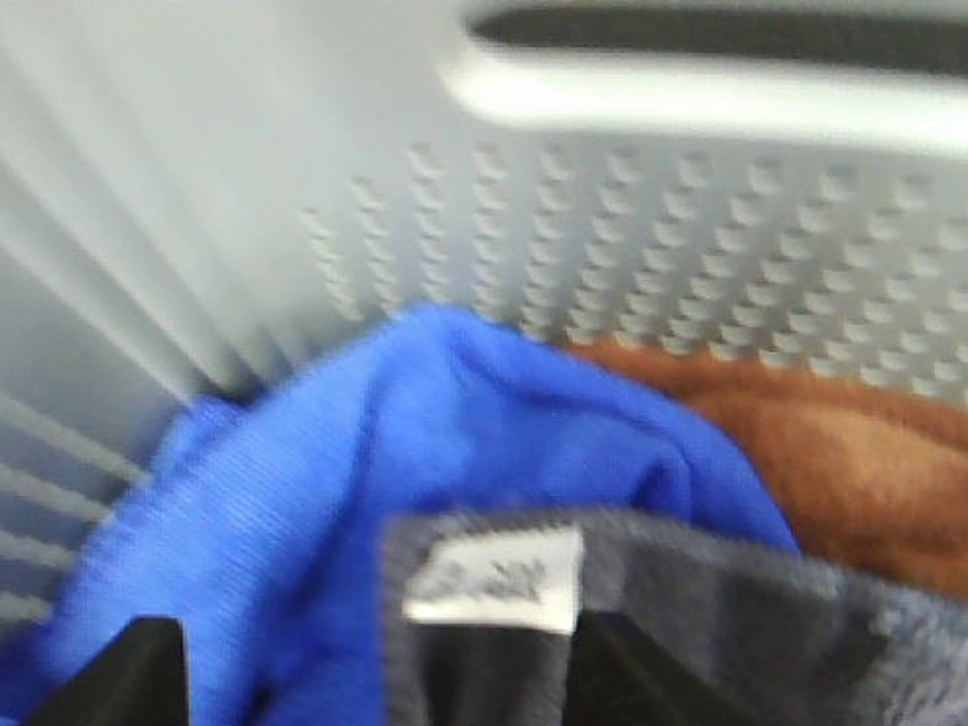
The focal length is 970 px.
> Tell me which is farther from the gripper's fingertips, the towel seen at column 809, row 679 or the brown cloth seen at column 868, row 461. Return JSON.
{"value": "brown cloth"}
> Horizontally in the image, is the towel seen at column 809, row 679 on the left or the right of the royal-blue cloth seen at column 339, row 494? Return JSON.
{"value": "right"}
> Does 3 cm of forward motion overshoot the royal-blue cloth seen at column 339, row 494, in terms of where the gripper's fingertips end up? Return JSON.
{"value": false}
> Image-space vertical direction needed to move the royal-blue cloth seen at column 339, row 494 onto the towel seen at column 809, row 679: up or down? Return JSON.
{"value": "down"}
